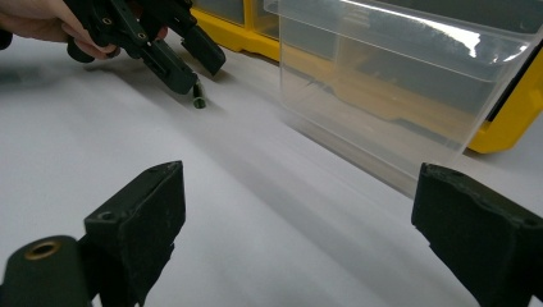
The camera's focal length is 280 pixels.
Need the closer of the spot at pixel (129, 260) and the spot at pixel (213, 223) to the camera. -> The closer one is the spot at pixel (129, 260).
What's the camera depth reading for the spot at pixel (315, 241)? No need to be exact. -> The spot at pixel (315, 241) sits about 0.15 metres away.
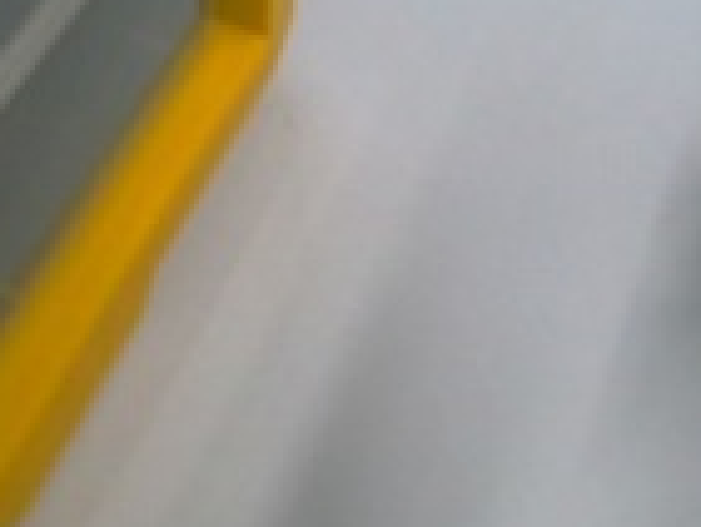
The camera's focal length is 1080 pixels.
Need the closer of the spot at pixel (569, 186) and the spot at pixel (136, 350) to the camera. -> The closer one is the spot at pixel (136, 350).
What's the camera depth reading for the spot at pixel (280, 62)? No need to be exact. -> The spot at pixel (280, 62) sits about 0.26 metres away.
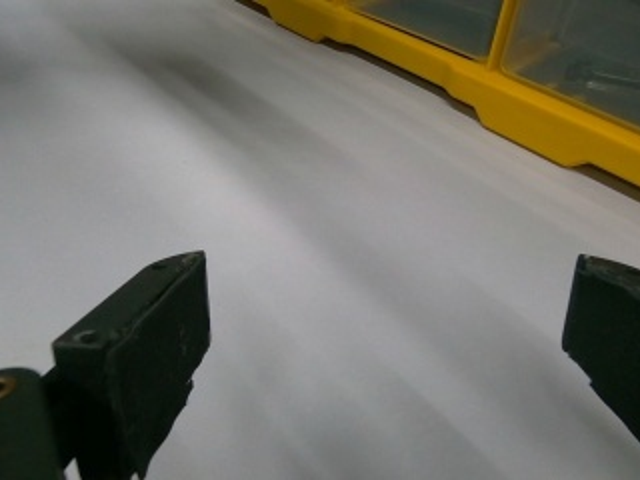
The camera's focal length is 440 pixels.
Need the closer of the spot at pixel (431, 371) and the spot at pixel (621, 261) to the camera. -> The closer one is the spot at pixel (431, 371).
What's the camera depth reading for the spot at pixel (425, 315)? No need to be exact. -> The spot at pixel (425, 315) sits about 0.15 metres away.
